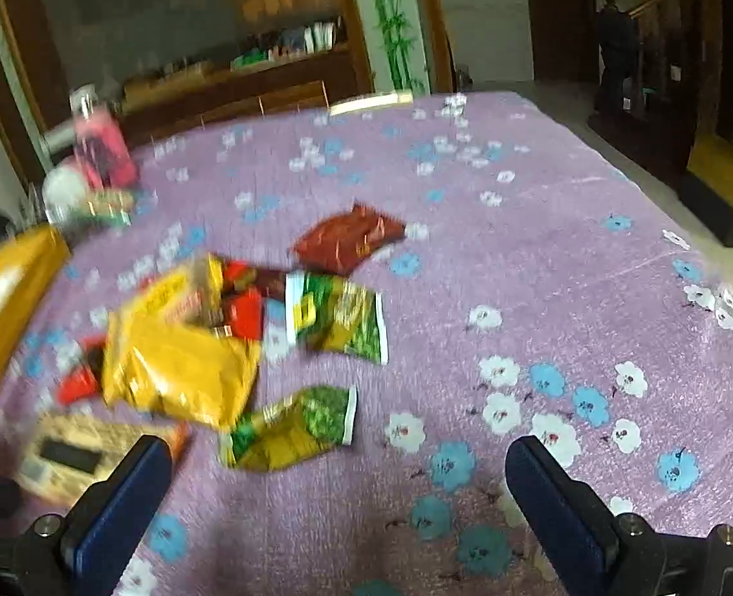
**Which lies at a shorter distance from the camera: the spot at (651, 147) or the spot at (303, 494)?**
The spot at (303, 494)

**Estimate the distance from the camera to the spot at (84, 392). Use cm.**
20.3 cm

**How far is the spot at (217, 58) away from the spot at (244, 38)? Use cm.**
12.2 cm

**What is the distance between the camera and the spot at (598, 270)? Use cm.**
22.8 cm

**The spot at (217, 58) is how far from the camera? Use cm.**
116.0 cm

**how far the spot at (154, 538) from the spot at (84, 392)
Use cm.**
12.0 cm

**depth from camera for the spot at (154, 538)
Use cm.**
13.7 cm

**How far apart are the spot at (651, 147) and the spot at (598, 270) in real space, point to point? Use cm.**
271.5 cm

